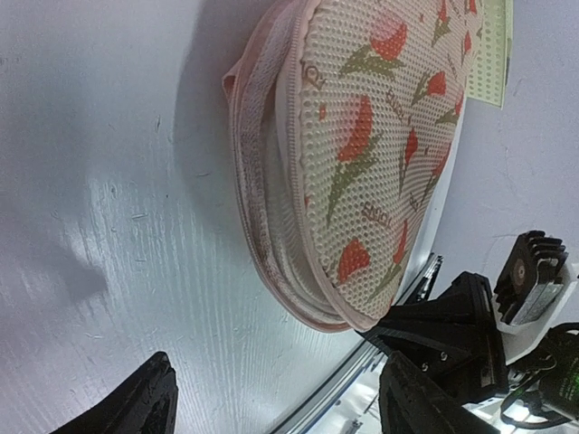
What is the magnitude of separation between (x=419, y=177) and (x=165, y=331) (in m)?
0.155

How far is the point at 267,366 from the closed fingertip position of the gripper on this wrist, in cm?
14.8

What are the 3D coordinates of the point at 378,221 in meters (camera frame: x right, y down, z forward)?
(0.044, 0.004, 0.137)

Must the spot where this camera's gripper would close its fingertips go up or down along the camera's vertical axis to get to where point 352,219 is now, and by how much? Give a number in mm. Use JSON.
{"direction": "up", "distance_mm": 50}

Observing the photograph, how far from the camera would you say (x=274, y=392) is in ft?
0.840

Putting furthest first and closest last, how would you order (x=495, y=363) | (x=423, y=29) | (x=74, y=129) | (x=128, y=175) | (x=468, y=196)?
1. (x=468, y=196)
2. (x=495, y=363)
3. (x=423, y=29)
4. (x=128, y=175)
5. (x=74, y=129)

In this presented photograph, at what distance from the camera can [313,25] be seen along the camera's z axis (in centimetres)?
8.4

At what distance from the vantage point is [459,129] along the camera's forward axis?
1.850ft

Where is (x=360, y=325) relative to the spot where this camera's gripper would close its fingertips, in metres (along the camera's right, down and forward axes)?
(0.040, 0.003, 0.050)

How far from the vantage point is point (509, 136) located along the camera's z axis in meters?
0.526

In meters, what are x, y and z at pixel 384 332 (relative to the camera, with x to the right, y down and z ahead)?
(0.066, 0.078, 0.184)

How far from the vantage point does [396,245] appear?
156mm

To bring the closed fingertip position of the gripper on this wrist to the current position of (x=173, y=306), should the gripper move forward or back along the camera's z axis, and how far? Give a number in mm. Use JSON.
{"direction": "forward", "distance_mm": 39}

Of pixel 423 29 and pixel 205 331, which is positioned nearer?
pixel 423 29

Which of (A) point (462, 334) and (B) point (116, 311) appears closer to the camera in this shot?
(B) point (116, 311)

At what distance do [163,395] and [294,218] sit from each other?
7.5cm

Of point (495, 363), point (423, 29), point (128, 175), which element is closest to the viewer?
point (128, 175)

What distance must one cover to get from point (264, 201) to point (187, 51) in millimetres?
62

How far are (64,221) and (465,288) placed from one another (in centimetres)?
24.1

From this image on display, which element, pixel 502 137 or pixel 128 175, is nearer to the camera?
pixel 128 175

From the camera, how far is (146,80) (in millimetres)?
90

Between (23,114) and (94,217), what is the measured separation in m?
0.042

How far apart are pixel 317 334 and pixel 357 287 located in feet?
0.554

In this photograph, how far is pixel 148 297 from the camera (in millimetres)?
120

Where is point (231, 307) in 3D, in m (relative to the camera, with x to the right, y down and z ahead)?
(-0.028, 0.053, 0.165)

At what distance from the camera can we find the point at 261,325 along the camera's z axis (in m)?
0.196

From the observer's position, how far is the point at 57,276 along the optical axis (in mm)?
86
